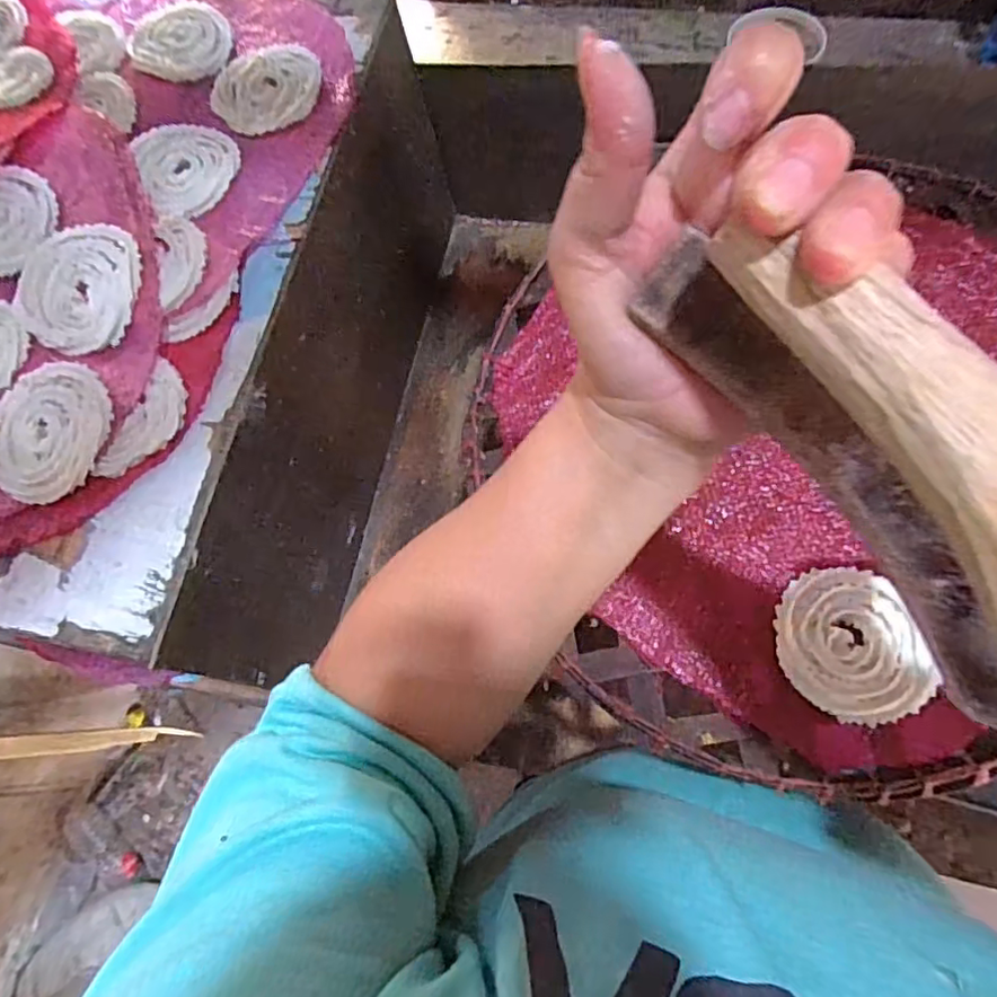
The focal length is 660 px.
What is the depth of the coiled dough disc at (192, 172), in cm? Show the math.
Edge pixels: (134, 159), (240, 159)
Physical size: about 7.5 cm
Size in pixels = 240 - 134 = 106 px
Distance = focal length * physical size / size in pixels = 660 * 7.5 / 106 = 46.7 cm
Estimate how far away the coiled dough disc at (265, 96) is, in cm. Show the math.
Edge pixels: (210, 93), (320, 93)
Physical size: about 8.1 cm
Size in pixels = 320 - 210 = 110 px
Distance = focal length * physical size / size in pixels = 660 * 8.1 / 110 = 48.6 cm
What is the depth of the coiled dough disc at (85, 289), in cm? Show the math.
Edge pixels: (78, 225), (78, 356)
Physical size: about 8.4 cm
Size in pixels = 356 - 225 = 131 px
Distance = focal length * physical size / size in pixels = 660 * 8.4 / 131 = 42.3 cm
